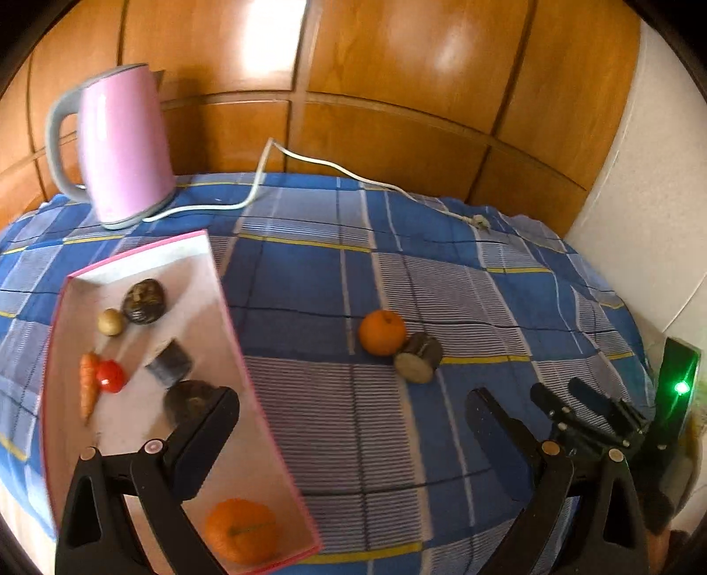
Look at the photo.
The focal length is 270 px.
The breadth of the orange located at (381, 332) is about 3.9 centimeters.
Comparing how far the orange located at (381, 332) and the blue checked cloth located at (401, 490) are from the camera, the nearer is the blue checked cloth.
